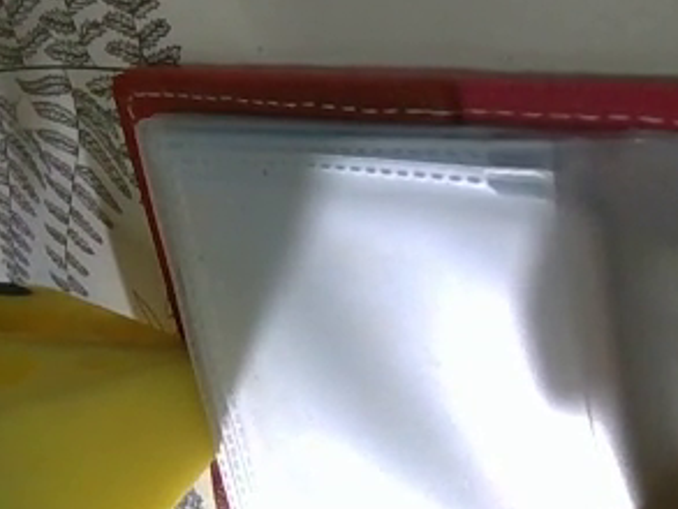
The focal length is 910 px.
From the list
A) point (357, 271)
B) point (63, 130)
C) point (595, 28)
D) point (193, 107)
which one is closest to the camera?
point (595, 28)

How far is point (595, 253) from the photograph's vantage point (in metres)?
0.075

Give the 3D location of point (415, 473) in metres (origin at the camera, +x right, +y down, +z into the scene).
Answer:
(0.009, 0.024, 0.101)

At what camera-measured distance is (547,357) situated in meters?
0.082

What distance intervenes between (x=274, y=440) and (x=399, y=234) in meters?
0.041

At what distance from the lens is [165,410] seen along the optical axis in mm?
126

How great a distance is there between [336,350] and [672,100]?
0.154ft

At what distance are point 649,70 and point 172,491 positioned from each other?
0.287ft

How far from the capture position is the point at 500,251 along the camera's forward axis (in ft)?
0.266

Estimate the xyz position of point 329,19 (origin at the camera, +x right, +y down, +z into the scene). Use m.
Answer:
(-0.001, -0.025, 0.096)

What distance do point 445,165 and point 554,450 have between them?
2.9cm

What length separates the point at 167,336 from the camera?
136 mm

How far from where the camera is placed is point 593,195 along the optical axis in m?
0.074

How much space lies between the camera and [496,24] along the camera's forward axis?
8.1 centimetres

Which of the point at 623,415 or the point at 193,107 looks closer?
the point at 623,415

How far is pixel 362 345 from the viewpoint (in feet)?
0.321

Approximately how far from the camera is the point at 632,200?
72 millimetres

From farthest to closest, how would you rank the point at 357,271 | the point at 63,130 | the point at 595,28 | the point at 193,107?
the point at 63,130 → the point at 193,107 → the point at 357,271 → the point at 595,28

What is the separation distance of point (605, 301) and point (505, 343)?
12mm

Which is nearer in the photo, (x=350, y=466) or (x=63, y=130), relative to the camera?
(x=350, y=466)

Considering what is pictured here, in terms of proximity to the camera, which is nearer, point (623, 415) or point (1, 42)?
point (623, 415)

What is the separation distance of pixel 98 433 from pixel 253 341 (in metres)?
0.025

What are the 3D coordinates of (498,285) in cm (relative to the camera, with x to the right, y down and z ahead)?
(1.5, 0.3, 8.3)
